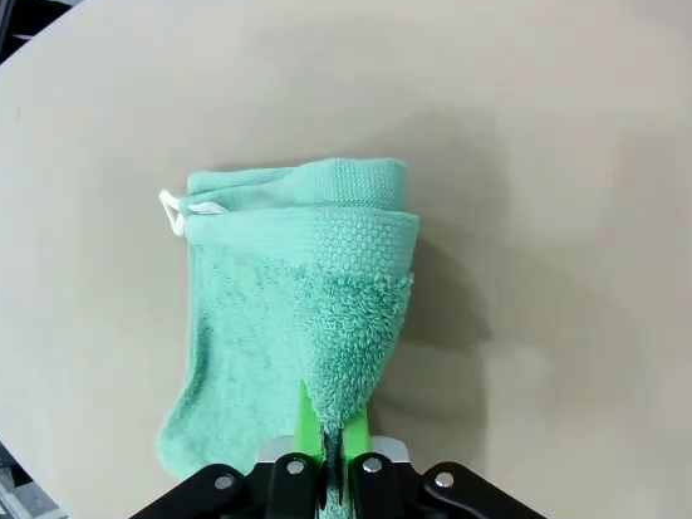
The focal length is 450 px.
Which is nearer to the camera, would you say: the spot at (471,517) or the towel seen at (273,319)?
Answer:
The spot at (471,517).
